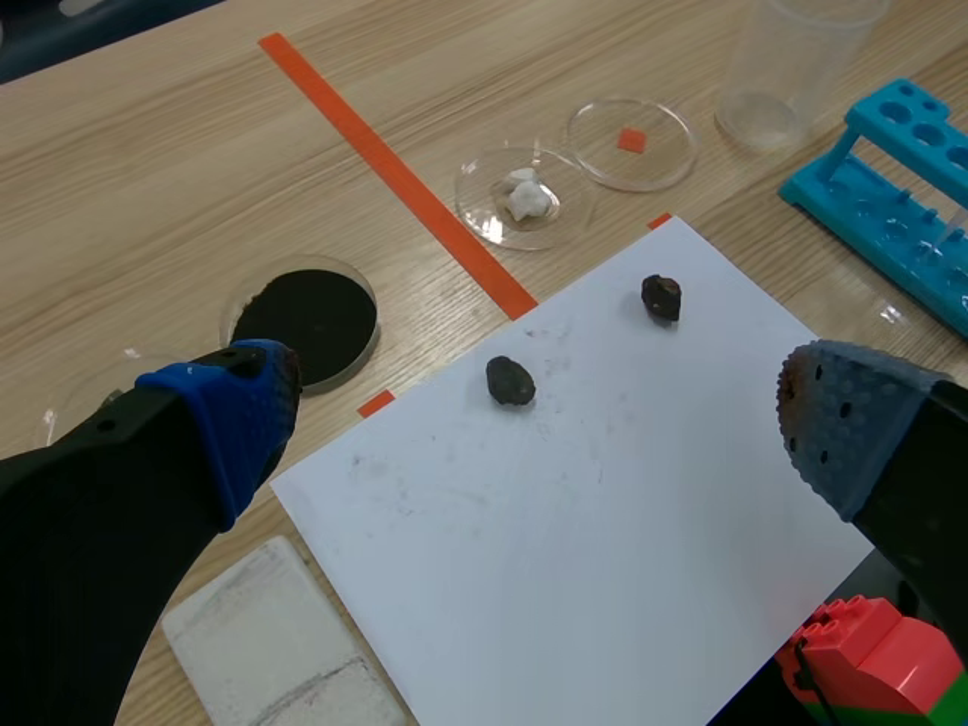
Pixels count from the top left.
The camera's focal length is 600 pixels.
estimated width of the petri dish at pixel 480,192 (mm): 92
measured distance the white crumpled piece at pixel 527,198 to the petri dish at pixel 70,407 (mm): 288
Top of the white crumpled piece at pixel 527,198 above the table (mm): 16
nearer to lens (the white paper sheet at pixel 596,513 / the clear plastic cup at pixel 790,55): white paper sheet
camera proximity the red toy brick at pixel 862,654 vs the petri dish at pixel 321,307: red toy brick
